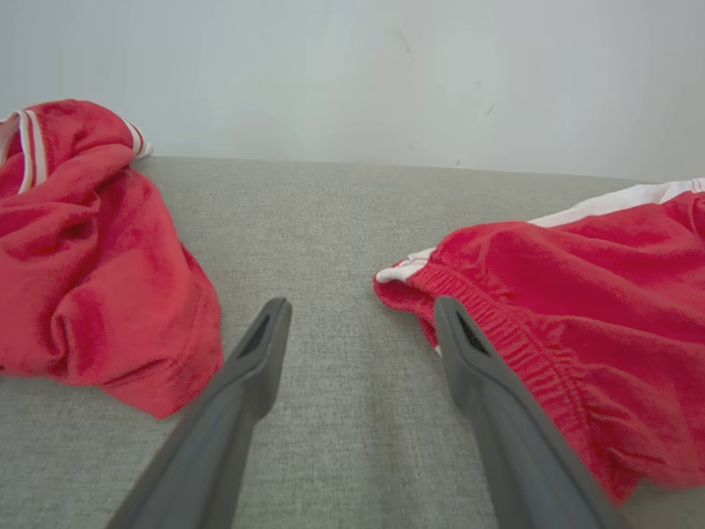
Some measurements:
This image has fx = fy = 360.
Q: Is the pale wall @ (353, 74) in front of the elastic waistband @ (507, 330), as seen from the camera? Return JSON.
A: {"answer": false}
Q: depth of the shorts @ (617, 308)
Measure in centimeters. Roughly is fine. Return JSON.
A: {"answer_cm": 15}
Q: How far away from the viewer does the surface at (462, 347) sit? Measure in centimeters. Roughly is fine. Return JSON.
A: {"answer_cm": 8}
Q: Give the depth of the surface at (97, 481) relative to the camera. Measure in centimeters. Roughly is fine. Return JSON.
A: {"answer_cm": 12}
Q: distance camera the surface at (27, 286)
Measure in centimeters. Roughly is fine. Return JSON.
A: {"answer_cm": 13}
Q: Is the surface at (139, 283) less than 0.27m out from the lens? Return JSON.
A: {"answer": true}
